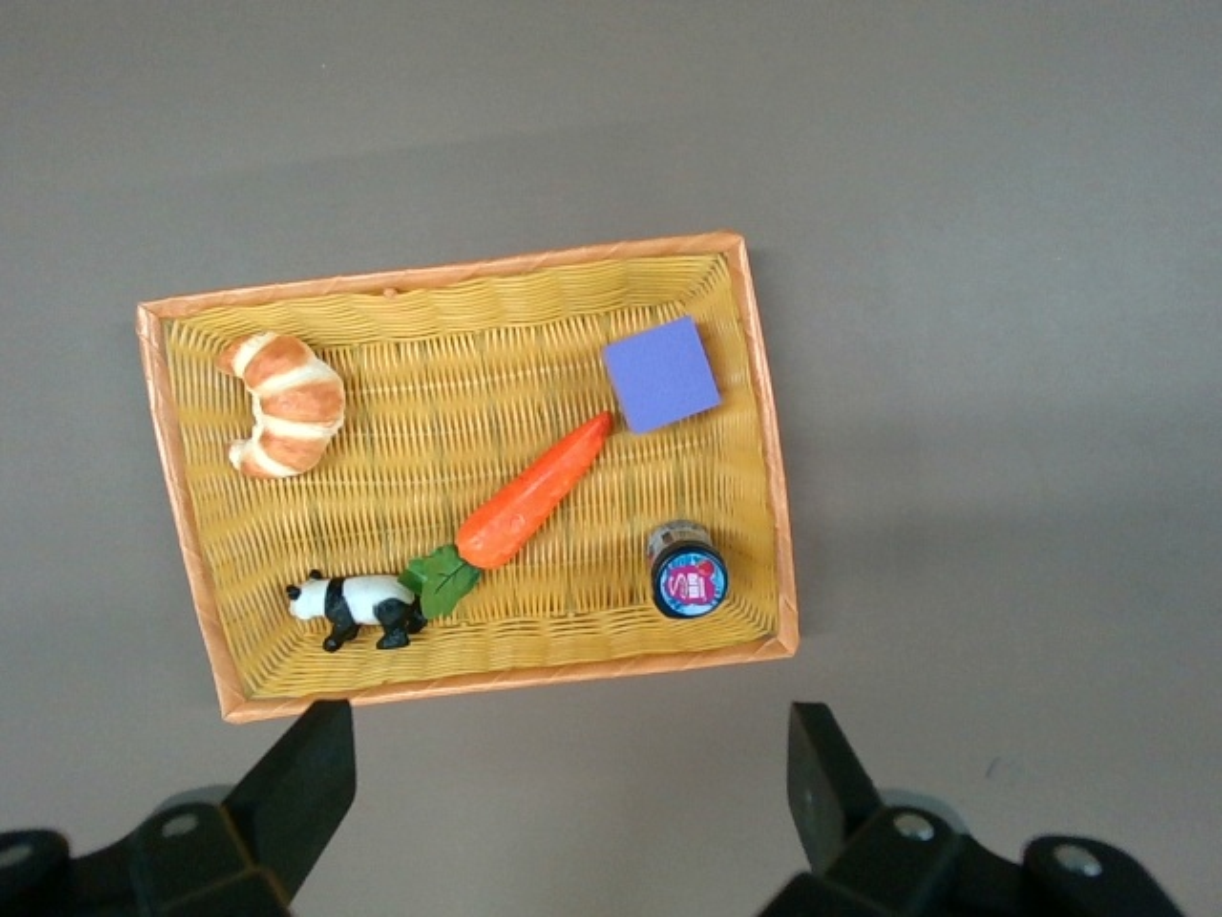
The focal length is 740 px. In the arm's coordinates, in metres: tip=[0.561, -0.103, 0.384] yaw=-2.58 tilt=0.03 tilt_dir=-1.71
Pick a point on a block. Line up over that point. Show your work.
Block: pixel (659, 367)
Going straight down, the gripper lands at: (594, 518)
Error right in the picture ≈ 0.045 m
Error up in the picture ≈ 0.104 m
Picture right, in the arm's axes = (cos(yaw), sin(yaw)) = (cos(-2.58), sin(-2.58)) = (-0.846, -0.533)
Picture up, in the arm's axes = (-sin(yaw), cos(yaw)) = (0.533, -0.846)
Move = error right * picture right + error up * picture up = 0.045 * (-0.846, -0.533) + 0.104 * (0.533, -0.846) = (0.017, -0.112) m
New position = tip + move = (0.561, -0.103) + (0.017, -0.112) = (0.578, -0.215) m
Distance to move = sqrt(0.017^2 + (-0.112)^2) = 0.113 m
Already lined up (within 0.02 m)? 0.113 >= 0.02, so no
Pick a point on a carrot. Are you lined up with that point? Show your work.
Carrot: pixel (493, 533)
Going straight down, the gripper lands at: (594, 518)
Error right in the picture ≈ -0.067 m
Error up in the picture ≈ -0.004 m
Picture right, in the arm's axes = (cos(yaw), sin(yaw)) = (cos(-2.58), sin(-2.58)) = (-0.846, -0.533)
Picture up, in the arm's axes = (-sin(yaw), cos(yaw)) = (0.533, -0.846)
Move = error right * picture right + error up * picture up = -0.067 * (-0.846, -0.533) + (-0.004) * (0.533, -0.846) = (0.055, 0.039) m
New position = tip + move = (0.561, -0.103) + (0.055, 0.039) = (0.616, -0.064) m
Distance to move = sqrt(0.055^2 + 0.039^2) = 0.067 m
Lined up (within 0.02 m)? 0.067 >= 0.02, so no
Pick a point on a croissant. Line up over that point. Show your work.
Croissant: pixel (294, 386)
Going straight down, the gripper lands at: (594, 518)
Error right in the picture ≈ -0.195 m
Error up in the picture ≈ 0.098 m
Picture right, in the arm's axes = (cos(yaw), sin(yaw)) = (cos(-2.58), sin(-2.58)) = (-0.846, -0.533)
Picture up, in the arm's axes = (-sin(yaw), cos(yaw)) = (0.533, -0.846)
Move = error right * picture right + error up * picture up = -0.195 * (-0.846, -0.533) + 0.098 * (0.533, -0.846) = (0.217, 0.021) m
New position = tip + move = (0.561, -0.103) + (0.217, 0.021) = (0.778, -0.082) m
Distance to move = sqrt(0.217^2 + 0.021^2) = 0.218 m
Already lined up (within 0.02 m)? 0.218 >= 0.02, so no
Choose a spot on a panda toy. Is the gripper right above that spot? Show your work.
Panda toy: pixel (350, 602)
Going straight down, the gripper lands at: (594, 518)
Error right in the picture ≈ -0.172 m
Error up in the picture ≈ -0.052 m
Picture right, in the arm's axes = (cos(yaw), sin(yaw)) = (cos(-2.58), sin(-2.58)) = (-0.846, -0.533)
Picture up, in the arm's axes = (-sin(yaw), cos(yaw)) = (0.533, -0.846)
Move = error right * picture right + error up * picture up = -0.172 * (-0.846, -0.533) + (-0.052) * (0.533, -0.846) = (0.118, 0.136) m
New position = tip + move = (0.561, -0.103) + (0.118, 0.136) = (0.679, 0.033) m
Distance to move = sqrt(0.118^2 + 0.136^2) = 0.180 m
Lined up (within 0.02 m)? 0.180 >= 0.02, so no
